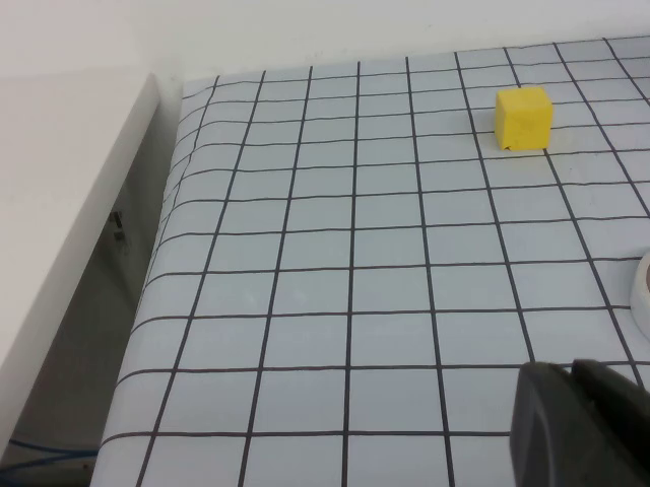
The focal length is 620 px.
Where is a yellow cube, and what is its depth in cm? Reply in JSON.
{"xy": [523, 117], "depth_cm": 46.4}
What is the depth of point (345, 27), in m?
0.62
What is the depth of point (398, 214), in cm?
43.2
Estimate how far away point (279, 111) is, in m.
0.57
